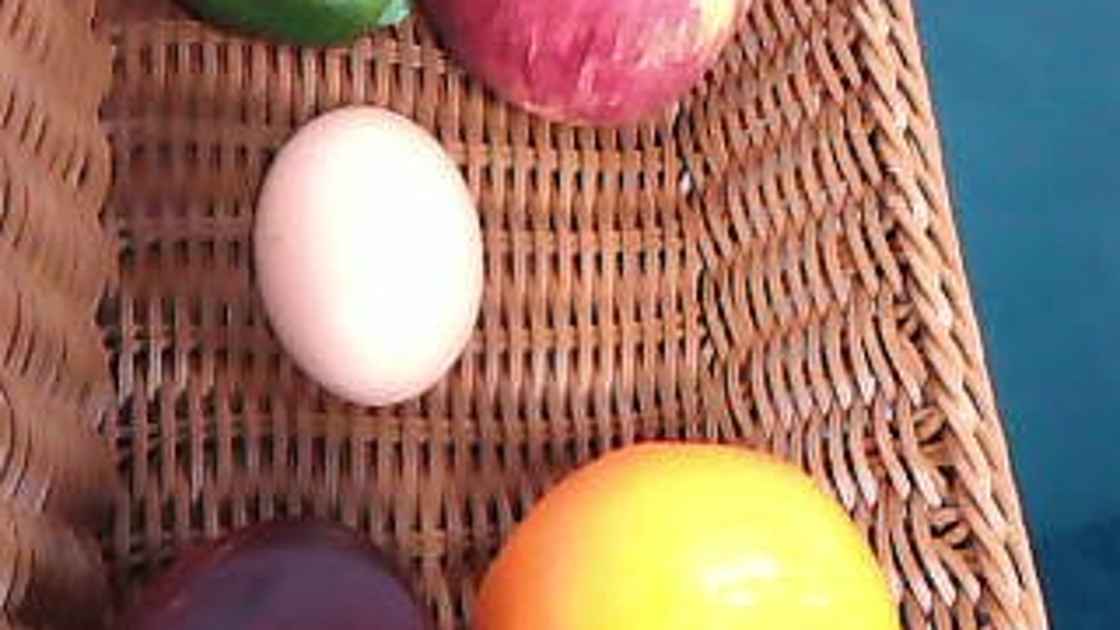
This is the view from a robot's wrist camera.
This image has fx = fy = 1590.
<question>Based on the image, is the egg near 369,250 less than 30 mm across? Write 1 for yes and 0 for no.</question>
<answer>0</answer>
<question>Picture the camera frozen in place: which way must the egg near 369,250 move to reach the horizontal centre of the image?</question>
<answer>Right.</answer>
